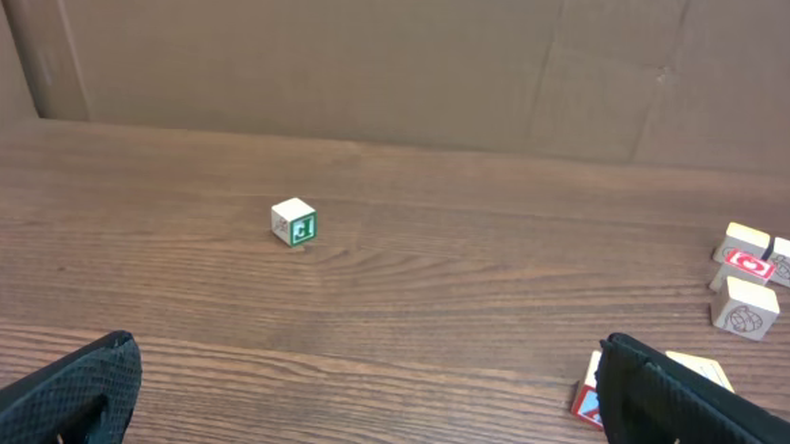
Query: How far is the hammer-marked block at x=745, y=308 laterally from where the fingertips are?
A: 0.283 m to the right
B: 0.283 m to the left
Result: A
Query: How much does the wrist need to advance for the fingertips to be even with the hammer-marked block at x=745, y=308?
A: 0.873 m
B: 0.184 m
C: 0.520 m
D: 0.310 m
Result: B
